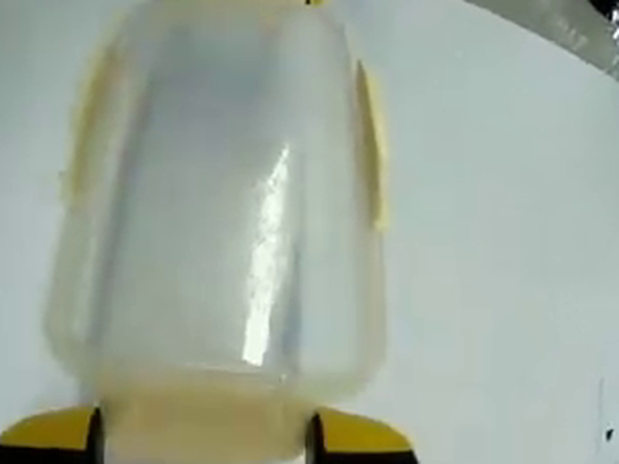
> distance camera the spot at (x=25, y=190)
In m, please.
0.215 m
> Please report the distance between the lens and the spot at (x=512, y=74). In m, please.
0.432 m
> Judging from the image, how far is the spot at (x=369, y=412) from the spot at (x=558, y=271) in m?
0.217 m
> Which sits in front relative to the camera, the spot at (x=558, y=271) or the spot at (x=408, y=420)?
The spot at (x=408, y=420)
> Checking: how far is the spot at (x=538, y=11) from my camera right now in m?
2.401 m
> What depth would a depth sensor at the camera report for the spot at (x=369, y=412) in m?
0.231 m
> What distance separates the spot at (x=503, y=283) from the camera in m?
0.300 m
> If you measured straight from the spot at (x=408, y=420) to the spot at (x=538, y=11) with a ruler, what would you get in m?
3.128 m
